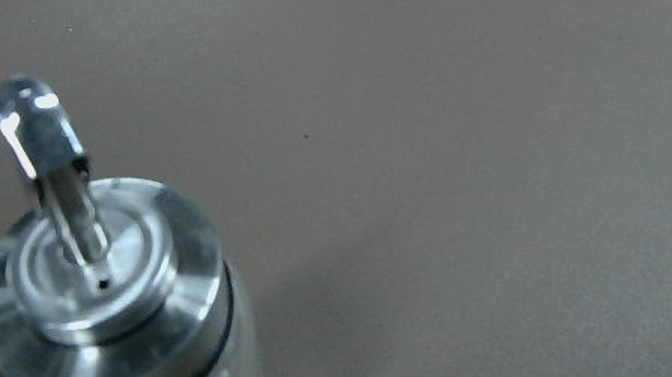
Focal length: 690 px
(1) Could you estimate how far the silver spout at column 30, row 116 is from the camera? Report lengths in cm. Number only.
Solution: 11.8
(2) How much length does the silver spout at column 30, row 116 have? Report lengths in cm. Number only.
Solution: 3.9
